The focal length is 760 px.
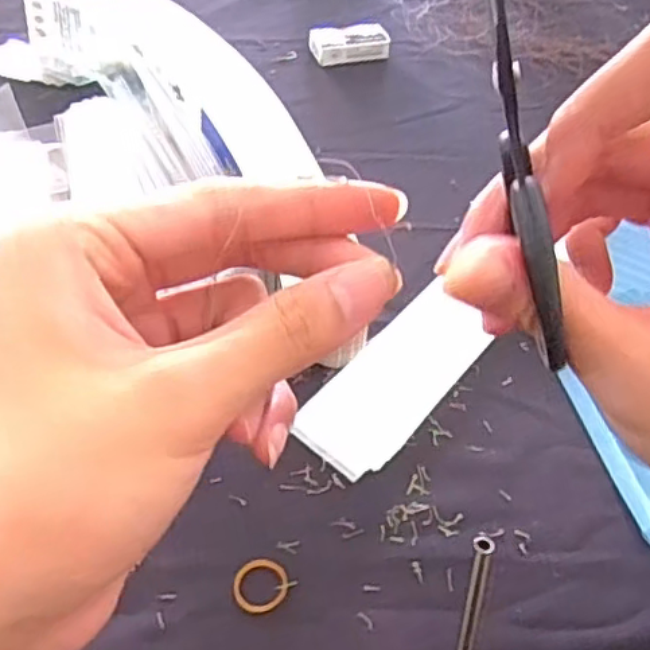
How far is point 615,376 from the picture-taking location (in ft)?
0.612

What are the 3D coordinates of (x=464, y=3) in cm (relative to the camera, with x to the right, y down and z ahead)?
(12.7, -29.1, 69.0)

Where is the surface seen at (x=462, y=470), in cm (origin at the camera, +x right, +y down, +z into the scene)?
(6.1, 6.5, 33.8)

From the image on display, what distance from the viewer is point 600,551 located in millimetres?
312

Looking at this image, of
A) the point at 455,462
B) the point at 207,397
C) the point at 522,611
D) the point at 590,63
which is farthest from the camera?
the point at 590,63

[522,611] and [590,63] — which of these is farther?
[590,63]

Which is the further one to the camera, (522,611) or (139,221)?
(522,611)

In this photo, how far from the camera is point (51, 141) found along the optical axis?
0.504 meters

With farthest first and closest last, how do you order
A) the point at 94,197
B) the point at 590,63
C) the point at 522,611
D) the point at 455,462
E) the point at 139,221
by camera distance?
the point at 590,63
the point at 94,197
the point at 455,462
the point at 522,611
the point at 139,221

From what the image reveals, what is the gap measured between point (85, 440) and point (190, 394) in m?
0.024

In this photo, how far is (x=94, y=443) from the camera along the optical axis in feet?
0.526

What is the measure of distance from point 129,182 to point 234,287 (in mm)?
235

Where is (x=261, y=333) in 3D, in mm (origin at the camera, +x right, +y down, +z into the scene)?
(-15, 2, 183)

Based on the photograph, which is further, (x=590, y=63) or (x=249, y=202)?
(x=590, y=63)

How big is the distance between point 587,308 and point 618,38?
569 millimetres

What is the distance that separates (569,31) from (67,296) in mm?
613

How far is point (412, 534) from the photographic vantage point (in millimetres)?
314

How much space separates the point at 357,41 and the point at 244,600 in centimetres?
45.6

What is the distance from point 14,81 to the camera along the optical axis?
553 millimetres

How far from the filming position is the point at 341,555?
1.005ft

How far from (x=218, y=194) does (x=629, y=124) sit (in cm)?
10.5

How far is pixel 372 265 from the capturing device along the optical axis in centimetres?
20.5

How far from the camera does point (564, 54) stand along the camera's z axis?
631 mm
